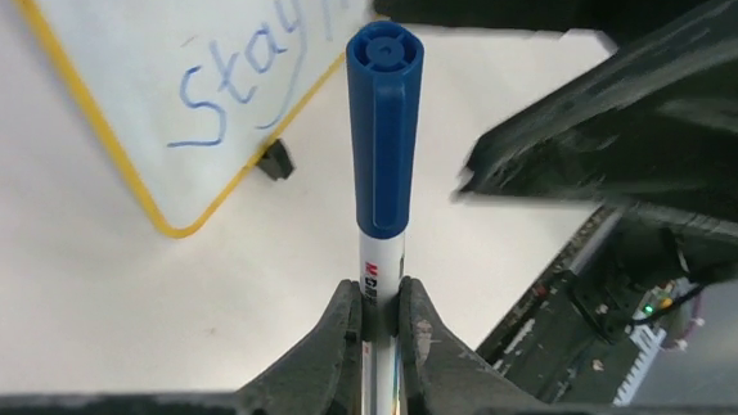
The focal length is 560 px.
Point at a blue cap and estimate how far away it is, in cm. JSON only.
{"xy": [386, 53], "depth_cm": 8.7}
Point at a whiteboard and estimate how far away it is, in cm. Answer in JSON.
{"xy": [193, 5], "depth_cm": 29.3}
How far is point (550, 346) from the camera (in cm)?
49.6
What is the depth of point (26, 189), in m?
0.335
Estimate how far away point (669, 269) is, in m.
0.535
